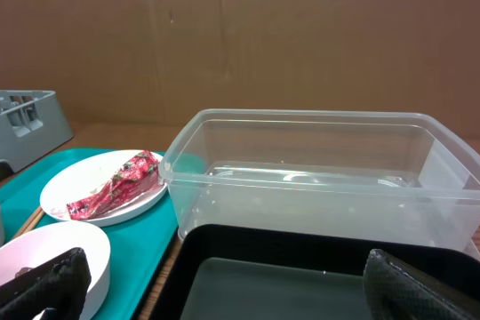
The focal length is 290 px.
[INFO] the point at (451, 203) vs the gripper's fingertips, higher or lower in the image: higher
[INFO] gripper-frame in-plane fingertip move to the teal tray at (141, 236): left by 10.5 cm, down by 16.5 cm
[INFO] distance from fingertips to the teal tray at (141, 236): 29.0 cm
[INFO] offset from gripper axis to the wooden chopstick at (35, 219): left by 26.1 cm, down by 16.6 cm
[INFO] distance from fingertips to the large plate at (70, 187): 42.4 cm
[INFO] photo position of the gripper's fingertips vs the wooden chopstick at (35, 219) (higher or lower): lower
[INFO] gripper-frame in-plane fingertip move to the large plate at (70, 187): left by 24.1 cm, down by 15.3 cm
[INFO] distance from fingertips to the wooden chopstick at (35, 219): 39.6 cm
